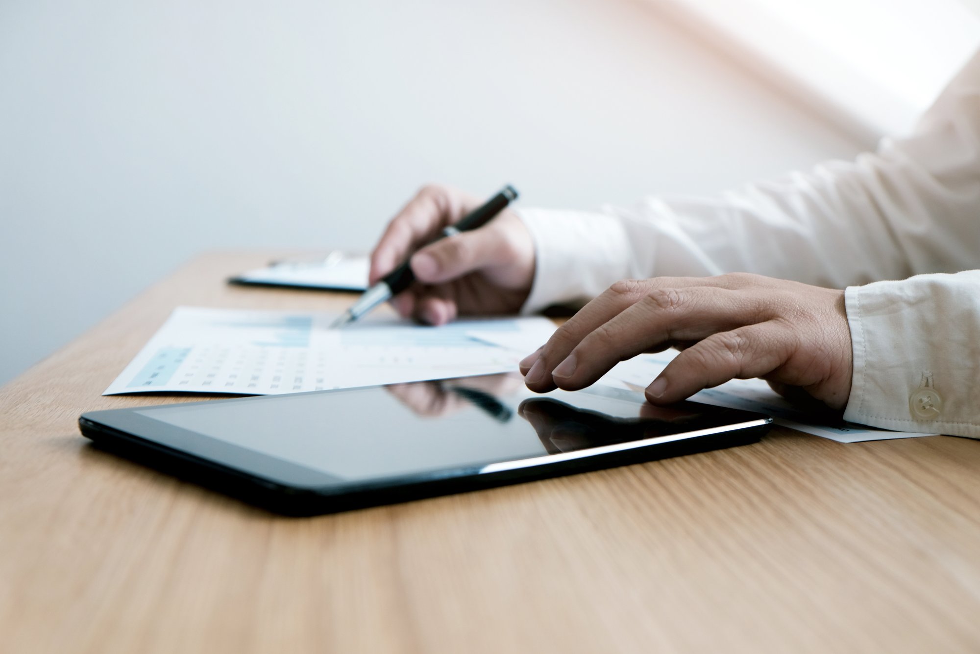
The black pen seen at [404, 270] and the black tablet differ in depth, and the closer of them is the black tablet.
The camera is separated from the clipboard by 723 mm.
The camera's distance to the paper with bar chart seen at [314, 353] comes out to 454 mm.
